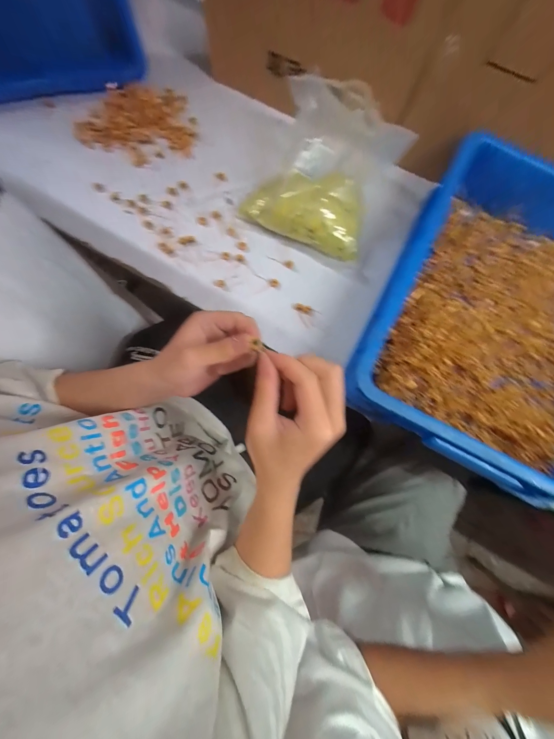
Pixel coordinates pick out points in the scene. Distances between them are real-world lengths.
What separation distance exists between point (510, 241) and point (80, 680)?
2.165 ft

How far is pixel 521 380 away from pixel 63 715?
529 mm

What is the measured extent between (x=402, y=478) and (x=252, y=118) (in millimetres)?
707

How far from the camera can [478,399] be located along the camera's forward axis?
0.365 meters

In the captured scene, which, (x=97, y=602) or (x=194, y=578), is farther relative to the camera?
(x=194, y=578)

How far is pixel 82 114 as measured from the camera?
0.451 m

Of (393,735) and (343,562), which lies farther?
(343,562)

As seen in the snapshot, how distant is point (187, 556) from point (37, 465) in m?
0.153

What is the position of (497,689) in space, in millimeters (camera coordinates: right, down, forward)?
(178, 259, 217)

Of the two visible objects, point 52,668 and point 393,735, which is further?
point 393,735

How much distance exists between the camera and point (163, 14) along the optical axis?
601 mm

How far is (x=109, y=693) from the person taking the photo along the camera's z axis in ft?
0.452

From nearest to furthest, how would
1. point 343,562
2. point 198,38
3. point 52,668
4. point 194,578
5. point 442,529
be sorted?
point 52,668, point 194,578, point 343,562, point 442,529, point 198,38

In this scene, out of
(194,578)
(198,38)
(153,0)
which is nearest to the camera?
(194,578)

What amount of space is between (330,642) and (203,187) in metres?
0.643

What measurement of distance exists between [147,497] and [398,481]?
428 millimetres

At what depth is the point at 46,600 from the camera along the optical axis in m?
0.144

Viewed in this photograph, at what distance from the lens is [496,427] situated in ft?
1.151

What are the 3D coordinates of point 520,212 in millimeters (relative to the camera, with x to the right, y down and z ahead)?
(381, -244, 420)

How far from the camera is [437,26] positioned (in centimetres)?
32.0

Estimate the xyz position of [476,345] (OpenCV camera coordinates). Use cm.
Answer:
(28.2, -3.4, 38.1)

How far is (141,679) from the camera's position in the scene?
150mm

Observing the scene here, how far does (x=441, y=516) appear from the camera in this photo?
0.459m
